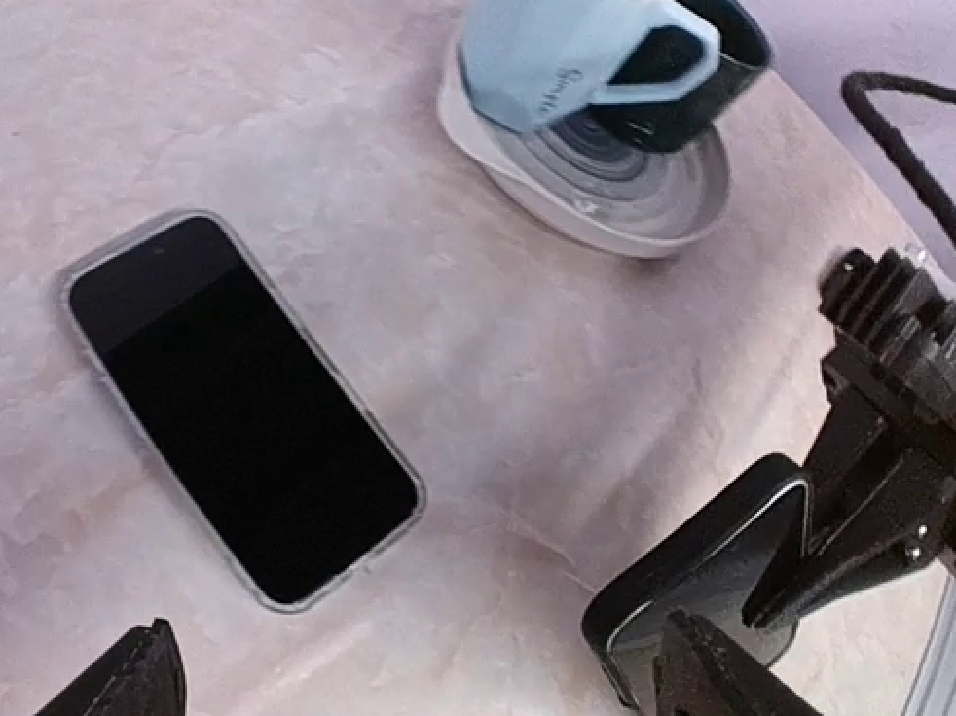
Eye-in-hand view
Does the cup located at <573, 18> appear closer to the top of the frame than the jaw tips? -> yes
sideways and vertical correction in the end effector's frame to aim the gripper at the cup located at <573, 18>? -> 7.0 cm to the right and 8.6 cm up
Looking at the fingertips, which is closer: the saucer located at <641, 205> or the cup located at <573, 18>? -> the cup
